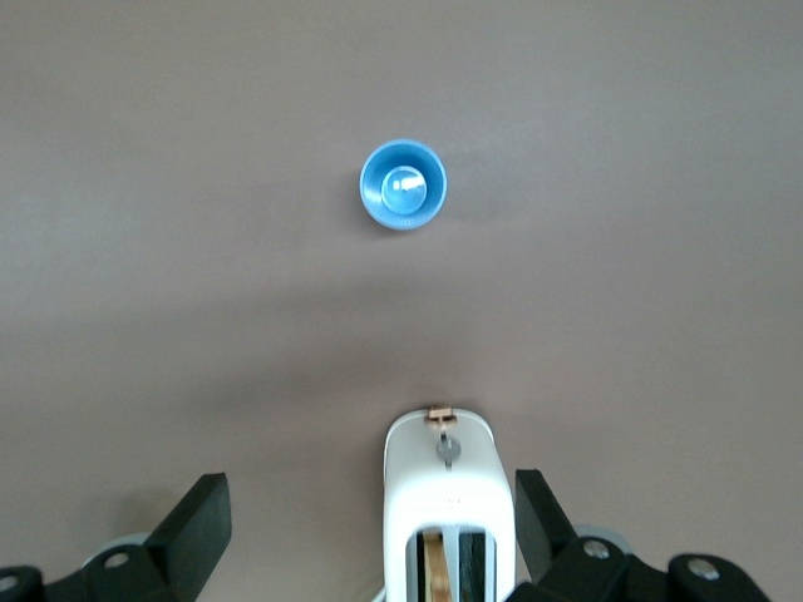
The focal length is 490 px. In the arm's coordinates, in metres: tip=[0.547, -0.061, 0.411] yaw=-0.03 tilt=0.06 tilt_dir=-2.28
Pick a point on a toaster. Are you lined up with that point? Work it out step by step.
Toaster: pixel (448, 502)
Spot straight below the gripper: (404, 296)
Gap right in the image ≈ 0.044 m
Gap up in the image ≈ -0.185 m
Image right, in the arm's axes = (cos(yaw), sin(yaw)) = (cos(-0.03), sin(-0.03)) = (1.000, -0.030)
Image up, in the arm's axes = (-sin(yaw), cos(yaw)) = (0.030, 1.000)
Move = gap right × image right + gap up × image up = 0.044 × (1.000, -0.030) + (-0.185) × (0.030, 1.000) = (0.038, -0.186) m
Goal = tip + move = (0.547, -0.061) + (0.038, -0.186) = (0.585, -0.247) m
Distance to move = √(0.038² + (-0.186)²) = 0.190 m
Lined up (within 0.02 m)? 0.190 ≥ 0.02, so no
